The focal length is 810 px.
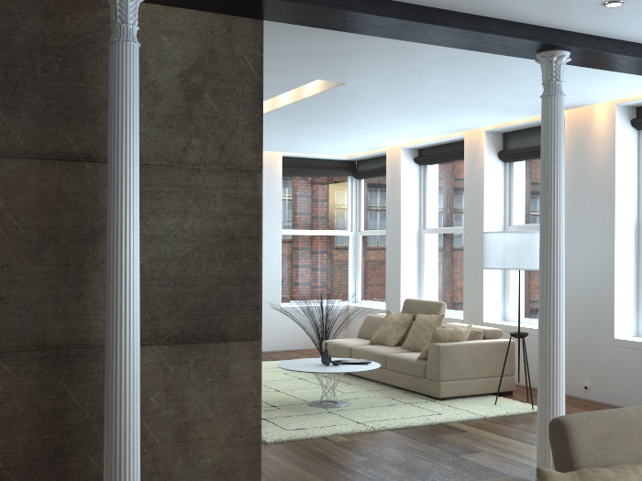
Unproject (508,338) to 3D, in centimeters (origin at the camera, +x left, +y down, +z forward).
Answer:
(-219, 114, 946)

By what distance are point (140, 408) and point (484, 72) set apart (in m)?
3.94

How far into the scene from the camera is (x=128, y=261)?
417 cm

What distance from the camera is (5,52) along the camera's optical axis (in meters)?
4.19

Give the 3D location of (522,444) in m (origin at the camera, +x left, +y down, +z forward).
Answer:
(-1.60, 1.62, 6.42)

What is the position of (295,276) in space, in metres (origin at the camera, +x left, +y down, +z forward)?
(0.40, 0.56, 12.82)

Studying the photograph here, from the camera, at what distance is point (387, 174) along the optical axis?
1186 centimetres

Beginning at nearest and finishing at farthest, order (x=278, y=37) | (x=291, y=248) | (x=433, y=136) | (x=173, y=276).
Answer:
1. (x=173, y=276)
2. (x=278, y=37)
3. (x=433, y=136)
4. (x=291, y=248)

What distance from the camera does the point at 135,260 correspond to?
13.8 ft

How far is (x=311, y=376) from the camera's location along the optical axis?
978 centimetres

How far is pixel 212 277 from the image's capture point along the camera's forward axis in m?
4.70

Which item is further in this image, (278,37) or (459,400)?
(459,400)

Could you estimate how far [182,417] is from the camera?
4.61m

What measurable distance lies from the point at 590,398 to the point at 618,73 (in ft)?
11.2

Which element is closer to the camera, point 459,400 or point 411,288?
point 459,400

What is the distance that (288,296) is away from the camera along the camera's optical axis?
12.8 metres

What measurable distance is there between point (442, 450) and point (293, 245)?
271 inches

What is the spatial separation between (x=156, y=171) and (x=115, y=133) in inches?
17.2

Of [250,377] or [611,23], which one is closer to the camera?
[250,377]

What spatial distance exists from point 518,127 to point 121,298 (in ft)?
21.7

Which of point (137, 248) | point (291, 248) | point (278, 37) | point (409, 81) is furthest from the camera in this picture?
point (291, 248)

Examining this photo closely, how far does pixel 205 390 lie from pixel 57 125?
1686mm

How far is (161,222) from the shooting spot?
4.56m
